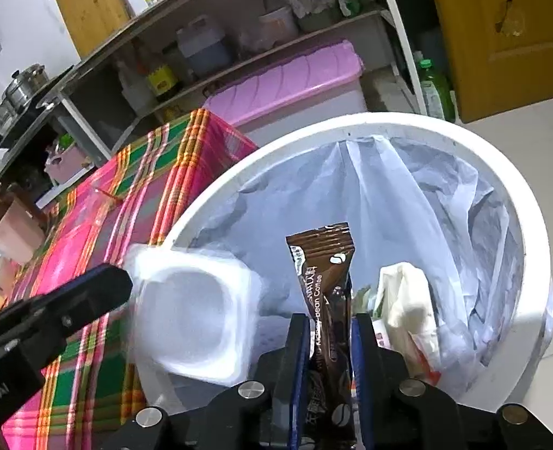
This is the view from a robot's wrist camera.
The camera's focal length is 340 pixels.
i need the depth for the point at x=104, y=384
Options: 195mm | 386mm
195mm
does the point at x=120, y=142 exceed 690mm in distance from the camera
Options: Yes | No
Yes
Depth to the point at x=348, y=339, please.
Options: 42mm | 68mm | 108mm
108mm
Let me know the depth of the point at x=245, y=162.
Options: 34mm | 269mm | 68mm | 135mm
269mm
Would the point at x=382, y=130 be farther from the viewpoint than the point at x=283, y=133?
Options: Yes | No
No
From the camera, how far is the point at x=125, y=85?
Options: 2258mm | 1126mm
1126mm
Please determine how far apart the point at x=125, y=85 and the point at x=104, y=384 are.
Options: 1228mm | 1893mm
1228mm
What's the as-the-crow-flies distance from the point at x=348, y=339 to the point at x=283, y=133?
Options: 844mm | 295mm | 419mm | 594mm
844mm
